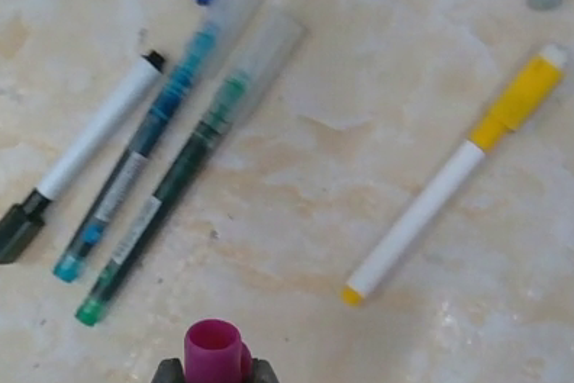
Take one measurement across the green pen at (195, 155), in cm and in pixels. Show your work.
Real size ≈ 14.2 cm
Edge pixels: (82, 321), (290, 16)
Size in pixels = √((290 - 82)² + (321 - 16)²) = 369 px
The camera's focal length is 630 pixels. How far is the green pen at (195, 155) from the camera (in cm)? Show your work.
Depth = focal length · real size / size in pixels = 630 · 14.2 / 369 = 24.2 cm
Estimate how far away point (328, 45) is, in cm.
23.6
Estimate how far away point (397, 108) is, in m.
0.233
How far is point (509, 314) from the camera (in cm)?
23.2
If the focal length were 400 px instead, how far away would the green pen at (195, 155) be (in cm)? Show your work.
Depth = focal length · real size / size in pixels = 400 · 14.2 / 369 = 15.4 cm
